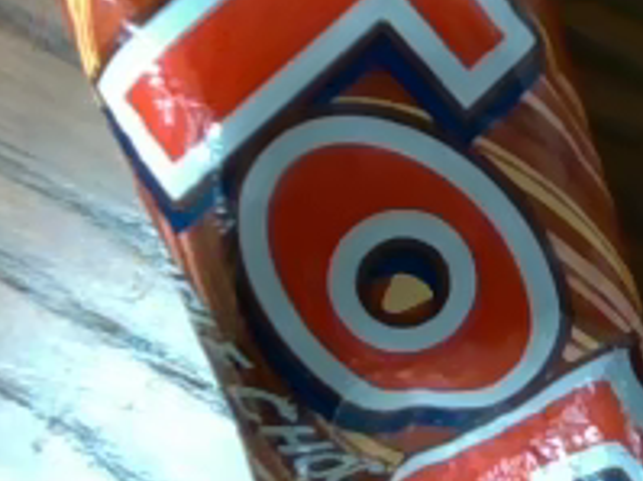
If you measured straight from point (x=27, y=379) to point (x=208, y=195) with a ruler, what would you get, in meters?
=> It's about 0.050 m.
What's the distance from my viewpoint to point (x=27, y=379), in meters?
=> It's about 0.129 m away.
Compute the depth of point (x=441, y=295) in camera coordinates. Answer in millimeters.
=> I'd estimate 91 mm.
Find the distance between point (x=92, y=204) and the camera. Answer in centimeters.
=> It's roughly 12.3 cm from the lens.
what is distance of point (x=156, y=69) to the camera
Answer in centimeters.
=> Depth: 8.9 cm.
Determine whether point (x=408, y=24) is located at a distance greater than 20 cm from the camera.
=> no
